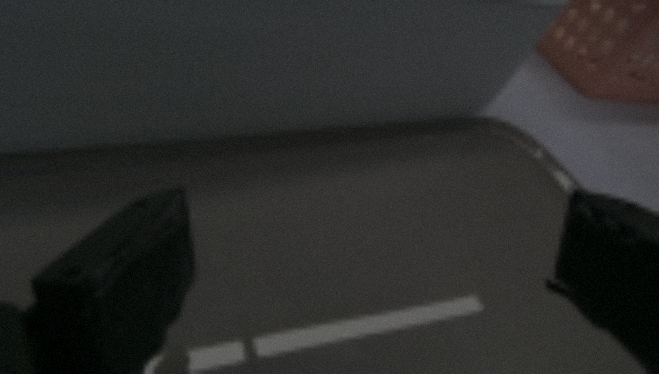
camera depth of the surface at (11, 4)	11.0 centimetres
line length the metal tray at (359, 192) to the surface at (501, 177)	8.9 centimetres
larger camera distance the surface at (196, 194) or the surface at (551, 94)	the surface at (551, 94)
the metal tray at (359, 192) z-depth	18.5 centimetres
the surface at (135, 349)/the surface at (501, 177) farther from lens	the surface at (501, 177)
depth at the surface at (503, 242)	18.7 centimetres
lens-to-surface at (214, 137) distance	17.8 centimetres
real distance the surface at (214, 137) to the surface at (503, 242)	14.2 centimetres
